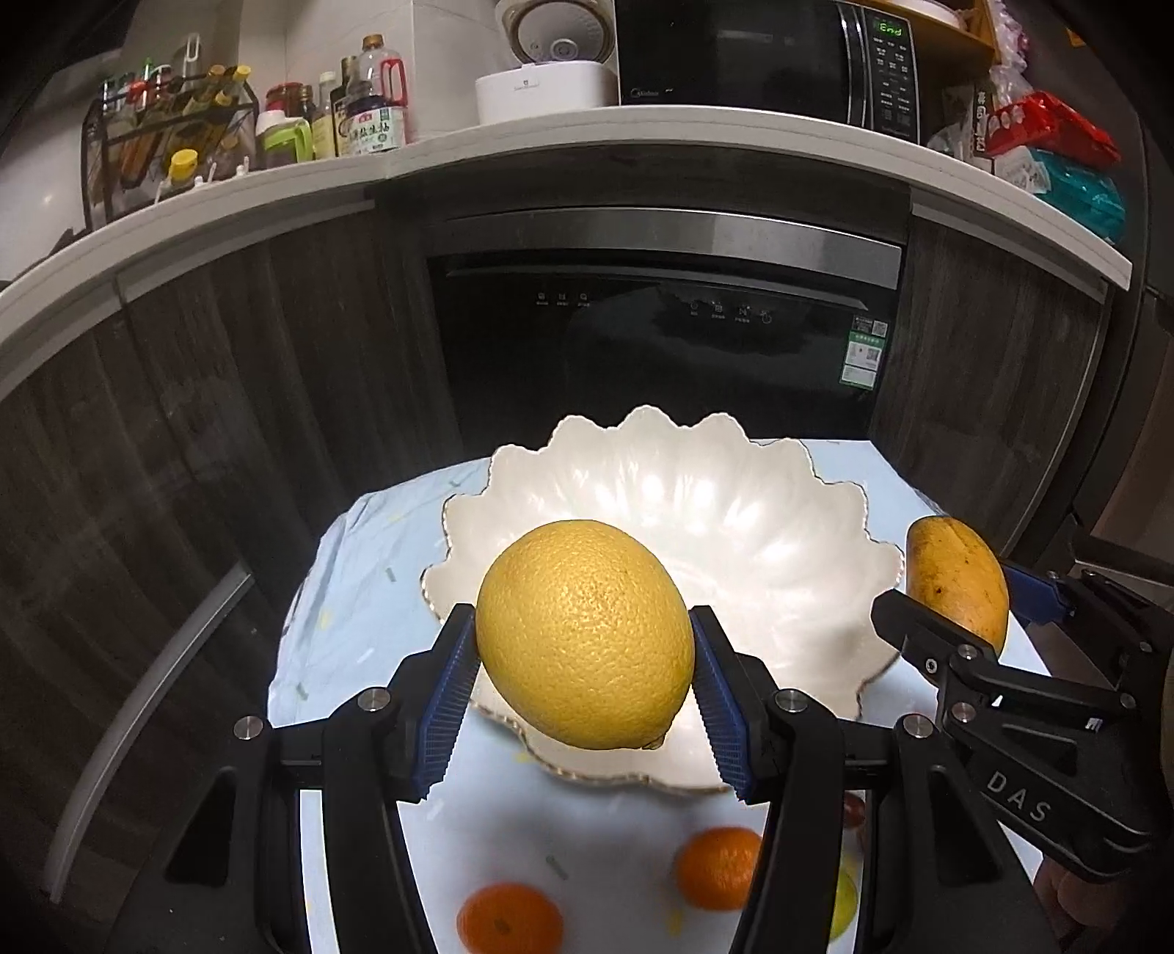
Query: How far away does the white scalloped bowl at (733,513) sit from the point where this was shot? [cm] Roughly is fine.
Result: Around 34 centimeters.
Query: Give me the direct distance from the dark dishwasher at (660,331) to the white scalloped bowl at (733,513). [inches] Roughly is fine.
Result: Around 10 inches, point to point.
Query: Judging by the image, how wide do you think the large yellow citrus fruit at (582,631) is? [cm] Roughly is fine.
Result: My estimate is 5 centimeters.
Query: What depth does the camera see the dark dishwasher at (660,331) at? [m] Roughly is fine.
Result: 0.50 meters, roughly.
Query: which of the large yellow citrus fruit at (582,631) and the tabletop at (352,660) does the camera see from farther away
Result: The farther one is the tabletop.
